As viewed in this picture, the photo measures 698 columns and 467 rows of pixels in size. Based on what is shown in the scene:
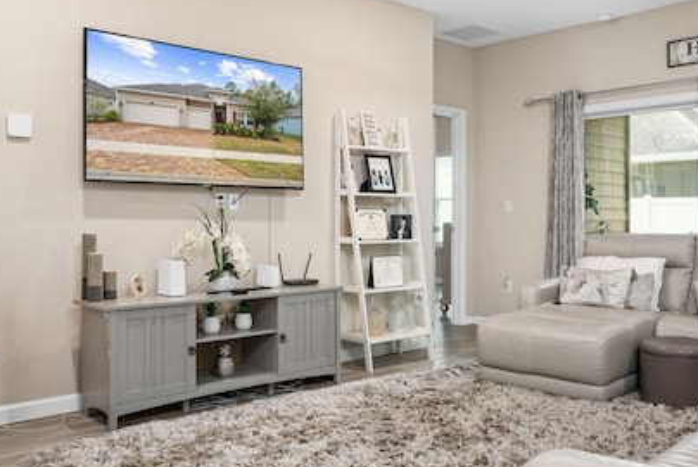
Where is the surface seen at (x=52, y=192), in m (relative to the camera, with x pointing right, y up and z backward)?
(-1.60, 0.22, -3.78)

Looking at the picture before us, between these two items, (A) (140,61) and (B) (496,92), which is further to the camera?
(B) (496,92)

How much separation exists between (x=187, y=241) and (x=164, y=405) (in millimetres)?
930

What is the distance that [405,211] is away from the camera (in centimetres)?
550

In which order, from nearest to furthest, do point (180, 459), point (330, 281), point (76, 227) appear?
point (180, 459), point (76, 227), point (330, 281)

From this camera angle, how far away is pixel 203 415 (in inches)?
140

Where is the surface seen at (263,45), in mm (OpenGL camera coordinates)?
(-578, 1279, -4680)

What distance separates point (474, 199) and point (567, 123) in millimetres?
1282

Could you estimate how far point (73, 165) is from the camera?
12.6 feet

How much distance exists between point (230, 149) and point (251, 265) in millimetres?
783

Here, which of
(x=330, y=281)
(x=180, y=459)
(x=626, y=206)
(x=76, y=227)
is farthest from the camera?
(x=626, y=206)

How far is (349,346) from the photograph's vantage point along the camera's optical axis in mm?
5155

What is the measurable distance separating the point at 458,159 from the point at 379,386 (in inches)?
131

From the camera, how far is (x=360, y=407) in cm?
364

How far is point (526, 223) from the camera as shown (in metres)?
6.41

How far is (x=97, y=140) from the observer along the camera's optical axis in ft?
12.7

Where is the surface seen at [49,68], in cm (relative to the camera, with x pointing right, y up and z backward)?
(-161, 89, -378)

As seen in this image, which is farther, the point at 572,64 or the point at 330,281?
the point at 572,64

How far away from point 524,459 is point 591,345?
3.46 ft

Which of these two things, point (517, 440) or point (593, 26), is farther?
point (593, 26)

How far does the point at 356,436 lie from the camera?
3.13 m

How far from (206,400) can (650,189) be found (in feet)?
13.6

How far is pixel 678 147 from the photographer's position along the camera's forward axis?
5565 millimetres
